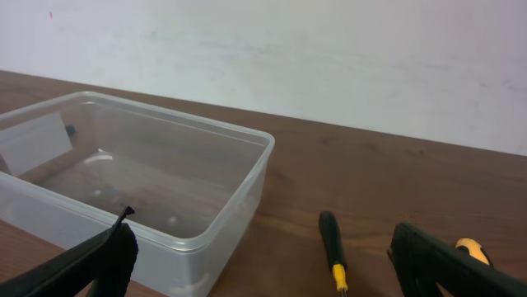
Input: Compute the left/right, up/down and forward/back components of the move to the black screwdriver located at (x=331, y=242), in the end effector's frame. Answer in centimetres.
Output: 7.8 centimetres to the right, 15.0 centimetres down, 15.6 centimetres forward
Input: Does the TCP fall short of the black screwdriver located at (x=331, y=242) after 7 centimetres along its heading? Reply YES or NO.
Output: YES
